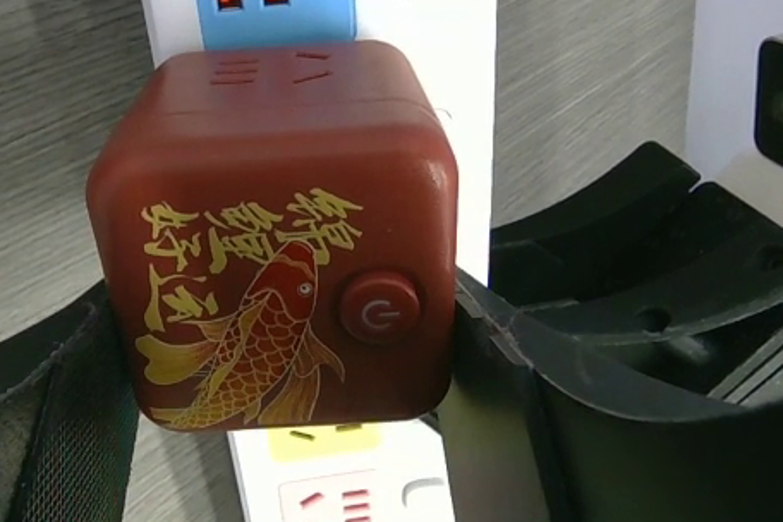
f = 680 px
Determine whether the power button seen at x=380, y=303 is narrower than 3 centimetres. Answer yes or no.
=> Yes
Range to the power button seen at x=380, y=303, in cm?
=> Approx. 10.4 centimetres
